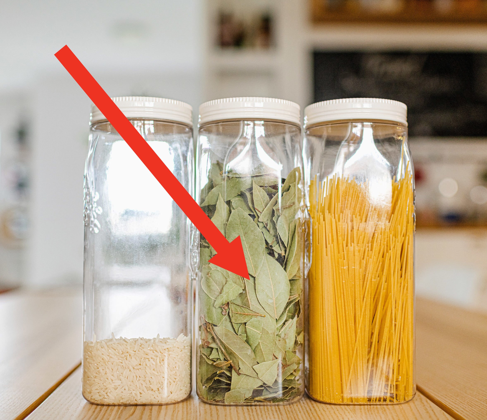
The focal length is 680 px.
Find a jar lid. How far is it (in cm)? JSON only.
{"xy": [356, 110], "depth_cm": 68.8}
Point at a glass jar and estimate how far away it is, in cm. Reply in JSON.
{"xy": [136, 260], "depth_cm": 68.6}
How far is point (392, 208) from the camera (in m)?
0.689
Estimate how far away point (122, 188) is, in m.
0.690
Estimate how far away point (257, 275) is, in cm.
66.6
